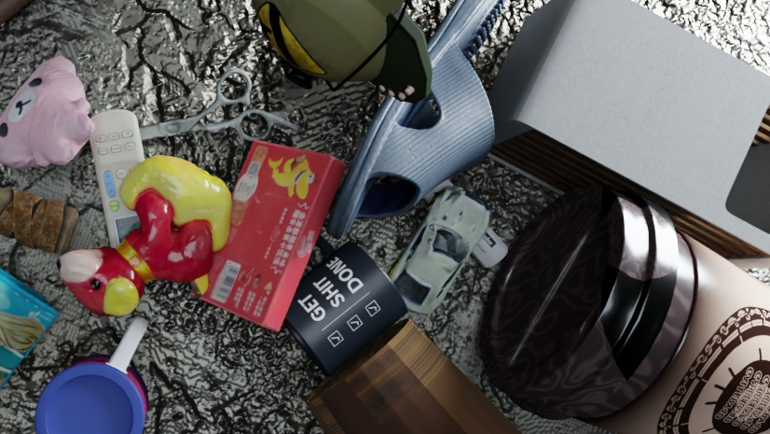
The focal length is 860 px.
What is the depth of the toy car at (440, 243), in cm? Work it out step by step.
Edges: (477, 199), (408, 309)
True size parallel to the image plane ~ 10.1 cm
Apparent size = sqrt((477 - 408)**2 + (309 - 199)**2) = 130 px
Distance = focal length * true size / apparent size = 860 * 10.1 / 130 = 66.8 cm
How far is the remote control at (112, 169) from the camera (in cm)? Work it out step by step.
Edges: (109, 109), (131, 230)
True size parallel to the image plane ~ 9.5 cm
Apparent size = sqrt((131 - 109)**2 + (230 - 109)**2) = 123 px
Distance = focal length * true size / apparent size = 860 * 9.5 / 123 = 66.4 cm
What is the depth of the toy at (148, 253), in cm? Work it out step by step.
Edges: (208, 172), (95, 314)
True size parallel to the image plane ~ 13.4 cm
Apparent size = sqrt((208 - 95)**2 + (314 - 172)**2) = 181 px
Distance = focal length * true size / apparent size = 860 * 13.4 / 181 = 63.7 cm
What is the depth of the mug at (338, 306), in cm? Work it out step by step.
Edges: (319, 236), (392, 326)
True size parallel to the image plane ~ 8.9 cm
Apparent size = sqrt((392 - 319)**2 + (326 - 236)**2) = 116 px
Distance = focal length * true size / apparent size = 860 * 8.9 / 116 = 66.0 cm
